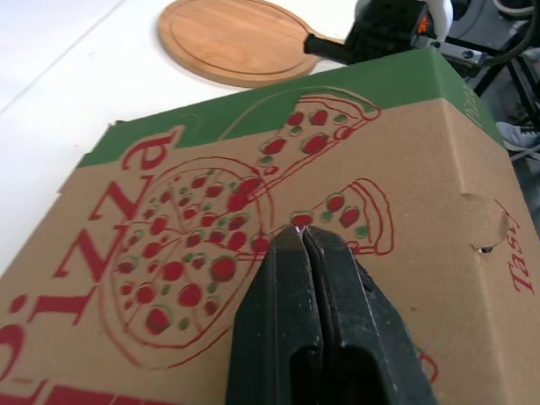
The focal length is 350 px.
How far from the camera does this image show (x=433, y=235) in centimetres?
9.5

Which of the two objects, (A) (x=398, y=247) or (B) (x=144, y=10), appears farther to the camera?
(B) (x=144, y=10)

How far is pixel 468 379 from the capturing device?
7.4 cm

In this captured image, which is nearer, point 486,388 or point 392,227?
point 486,388

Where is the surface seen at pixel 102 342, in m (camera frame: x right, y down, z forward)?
(-0.059, 0.049, 0.122)

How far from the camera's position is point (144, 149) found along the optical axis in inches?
7.24

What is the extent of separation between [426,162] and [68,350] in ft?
0.459

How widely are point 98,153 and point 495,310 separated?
0.204m

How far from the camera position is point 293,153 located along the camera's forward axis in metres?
0.137

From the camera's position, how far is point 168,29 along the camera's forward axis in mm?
397

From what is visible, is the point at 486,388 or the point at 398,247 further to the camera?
the point at 398,247

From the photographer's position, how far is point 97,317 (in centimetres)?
13.0

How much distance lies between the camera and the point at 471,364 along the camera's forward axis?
0.075 metres

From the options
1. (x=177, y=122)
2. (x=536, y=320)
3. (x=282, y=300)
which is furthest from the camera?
(x=177, y=122)

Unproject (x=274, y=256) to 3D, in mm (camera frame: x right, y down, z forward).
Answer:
(1, 11, 74)

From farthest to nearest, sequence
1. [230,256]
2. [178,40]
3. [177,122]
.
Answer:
[178,40], [177,122], [230,256]

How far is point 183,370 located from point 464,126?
0.124 m

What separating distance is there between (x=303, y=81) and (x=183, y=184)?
0.242 ft

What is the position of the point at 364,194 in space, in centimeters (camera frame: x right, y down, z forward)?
(3.0, -0.2, 11.1)

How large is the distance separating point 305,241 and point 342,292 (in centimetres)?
2.0

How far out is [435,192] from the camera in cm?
10.2

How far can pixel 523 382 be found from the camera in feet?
0.245

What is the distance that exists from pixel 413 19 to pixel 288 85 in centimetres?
11.8
